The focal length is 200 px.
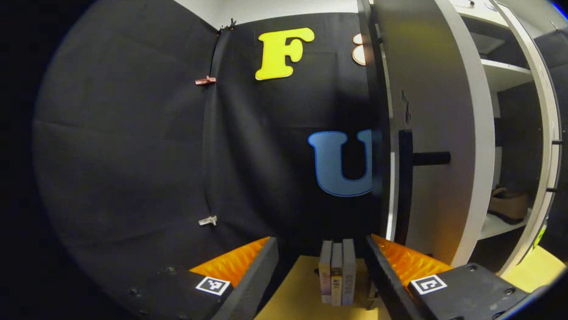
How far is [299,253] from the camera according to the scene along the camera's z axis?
945mm

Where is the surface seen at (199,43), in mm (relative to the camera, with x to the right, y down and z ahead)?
(-507, -693, 814)

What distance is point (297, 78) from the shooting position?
879 millimetres

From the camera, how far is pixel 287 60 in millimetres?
888

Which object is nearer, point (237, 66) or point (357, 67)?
point (357, 67)

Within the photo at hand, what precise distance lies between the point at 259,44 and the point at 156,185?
94.4 cm

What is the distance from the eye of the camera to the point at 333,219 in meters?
0.877

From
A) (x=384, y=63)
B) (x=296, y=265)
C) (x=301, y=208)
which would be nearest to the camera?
(x=384, y=63)

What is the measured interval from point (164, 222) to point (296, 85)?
2.965 ft

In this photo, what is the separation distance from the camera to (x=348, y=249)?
564 millimetres

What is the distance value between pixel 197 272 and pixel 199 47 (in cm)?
112.8

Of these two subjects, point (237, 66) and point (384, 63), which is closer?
point (384, 63)

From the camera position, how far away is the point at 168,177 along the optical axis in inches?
26.93

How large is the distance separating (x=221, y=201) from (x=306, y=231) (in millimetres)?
451

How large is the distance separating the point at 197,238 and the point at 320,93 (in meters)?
0.949

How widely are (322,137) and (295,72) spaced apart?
1.313ft

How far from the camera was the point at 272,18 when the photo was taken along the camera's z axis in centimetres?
88.9

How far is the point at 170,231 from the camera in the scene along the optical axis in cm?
63.0

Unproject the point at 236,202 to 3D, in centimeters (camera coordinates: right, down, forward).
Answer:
(-24.1, 24.0, 93.2)

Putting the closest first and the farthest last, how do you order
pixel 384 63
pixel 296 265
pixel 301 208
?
1. pixel 384 63
2. pixel 296 265
3. pixel 301 208

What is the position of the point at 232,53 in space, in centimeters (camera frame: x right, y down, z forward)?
(-32.6, -66.5, 93.0)

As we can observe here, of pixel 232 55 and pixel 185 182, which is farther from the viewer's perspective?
pixel 232 55

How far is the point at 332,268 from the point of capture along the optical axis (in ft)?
1.557
